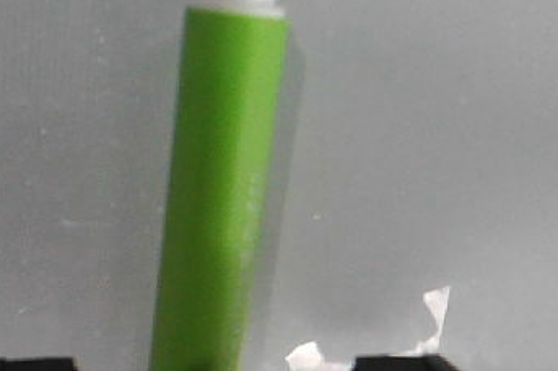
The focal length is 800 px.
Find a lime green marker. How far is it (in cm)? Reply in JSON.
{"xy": [236, 31], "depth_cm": 11.1}
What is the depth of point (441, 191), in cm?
13.6
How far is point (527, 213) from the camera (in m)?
0.136
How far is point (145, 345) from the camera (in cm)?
14.4
